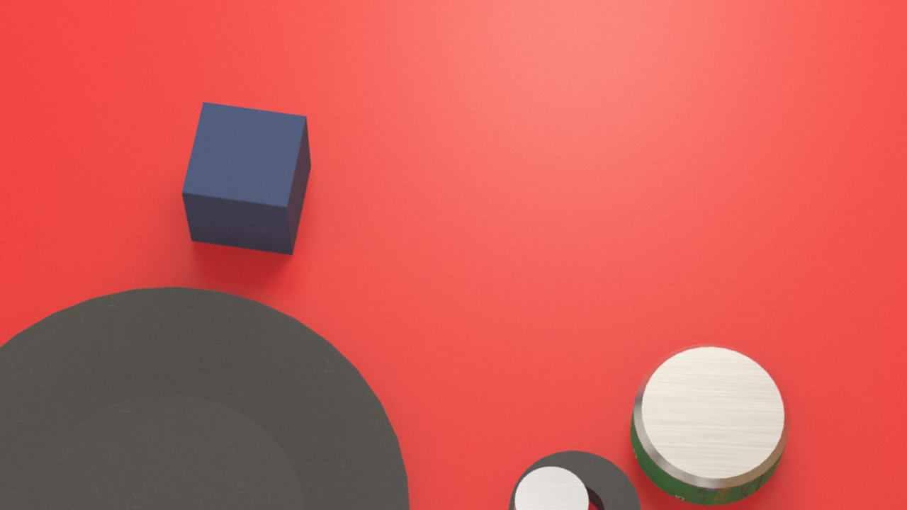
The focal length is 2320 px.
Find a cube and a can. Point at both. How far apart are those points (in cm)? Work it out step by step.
Cube: pixel (247, 178), depth: about 128.8 cm
Can: pixel (709, 424), depth: about 125.0 cm
Difference in the image plane: about 28.6 cm
Depth difference = 128.8 - 125.0 = 3.8 cm
Distance = sqrt(difference in the image plane^2 + depth difference^2) = sqrt(28.6^2 + 3.8^2) = 28.9 cm
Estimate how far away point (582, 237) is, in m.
1.340
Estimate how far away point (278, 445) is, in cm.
127.6
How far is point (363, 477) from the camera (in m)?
1.255
